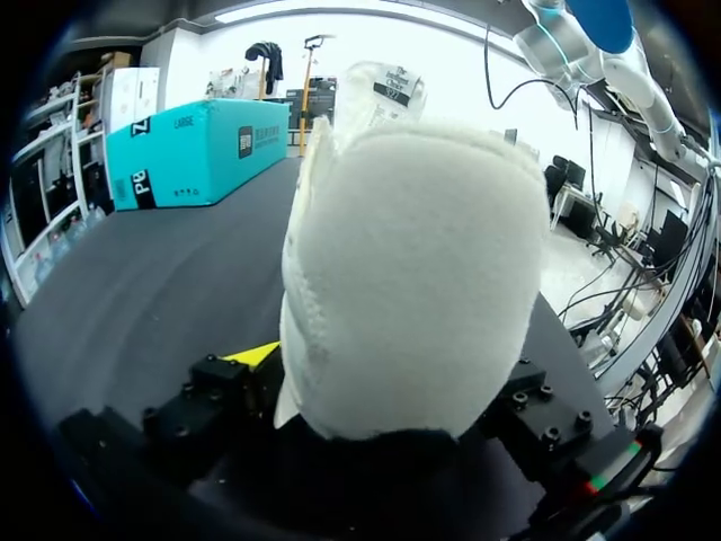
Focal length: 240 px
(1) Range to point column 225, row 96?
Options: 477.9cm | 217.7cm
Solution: 217.7cm
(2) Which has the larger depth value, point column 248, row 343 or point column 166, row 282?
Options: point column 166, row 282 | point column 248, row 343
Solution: point column 166, row 282
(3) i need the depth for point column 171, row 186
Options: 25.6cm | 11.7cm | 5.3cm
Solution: 25.6cm
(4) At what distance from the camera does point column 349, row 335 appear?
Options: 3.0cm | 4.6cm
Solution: 4.6cm
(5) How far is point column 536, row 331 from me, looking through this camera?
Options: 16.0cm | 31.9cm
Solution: 16.0cm
